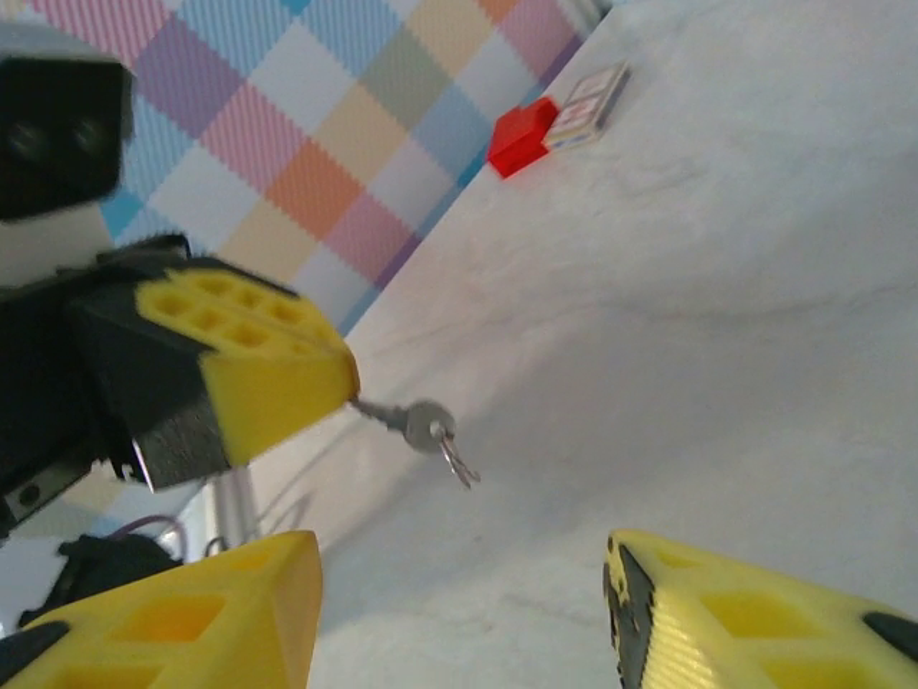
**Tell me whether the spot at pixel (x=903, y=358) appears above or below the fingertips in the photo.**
above

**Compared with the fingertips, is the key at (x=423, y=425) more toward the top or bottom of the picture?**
top

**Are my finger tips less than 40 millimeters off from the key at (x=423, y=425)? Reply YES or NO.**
NO

